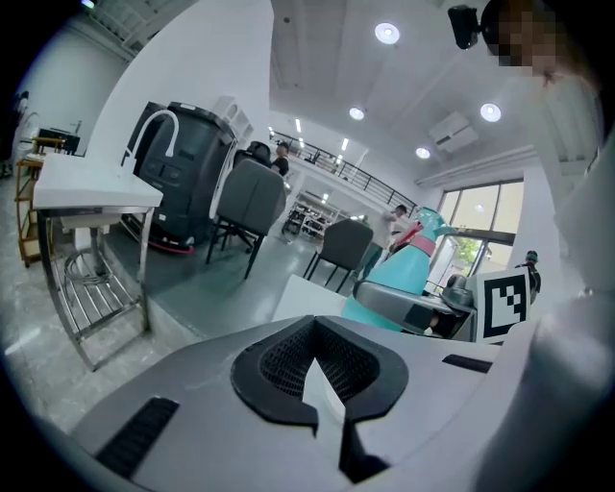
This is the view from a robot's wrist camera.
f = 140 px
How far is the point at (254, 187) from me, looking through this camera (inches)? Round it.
32
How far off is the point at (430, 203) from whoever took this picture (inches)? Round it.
195
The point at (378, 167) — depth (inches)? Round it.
217
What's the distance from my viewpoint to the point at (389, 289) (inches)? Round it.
5
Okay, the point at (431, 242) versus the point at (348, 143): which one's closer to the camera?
point at (431, 242)
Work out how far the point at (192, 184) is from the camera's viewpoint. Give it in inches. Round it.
30
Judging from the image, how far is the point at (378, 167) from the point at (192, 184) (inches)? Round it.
262
